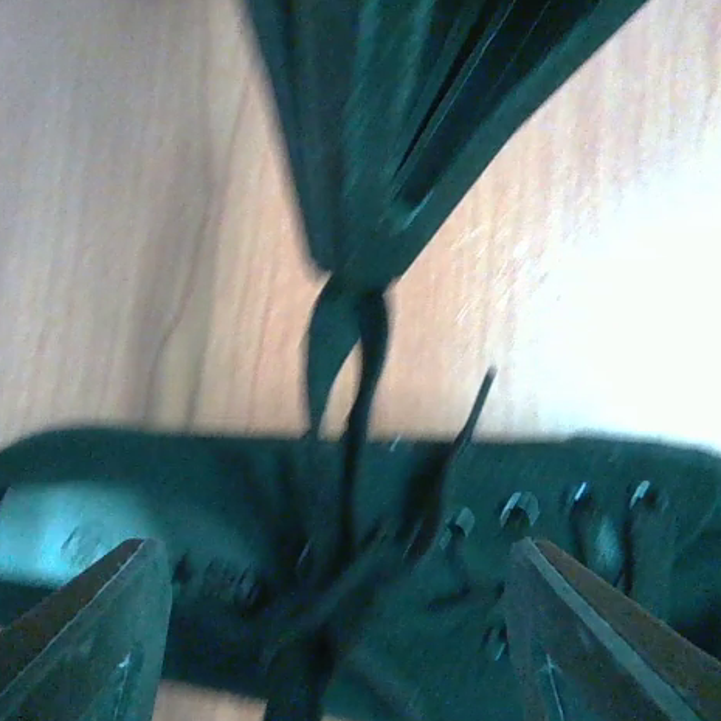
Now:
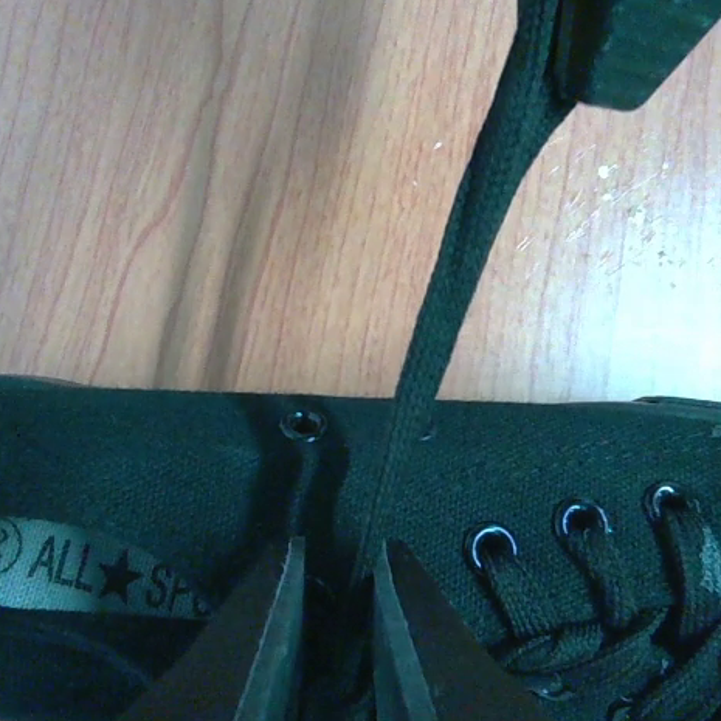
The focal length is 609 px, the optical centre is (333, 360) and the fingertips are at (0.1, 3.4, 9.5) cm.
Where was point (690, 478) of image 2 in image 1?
[595, 482]
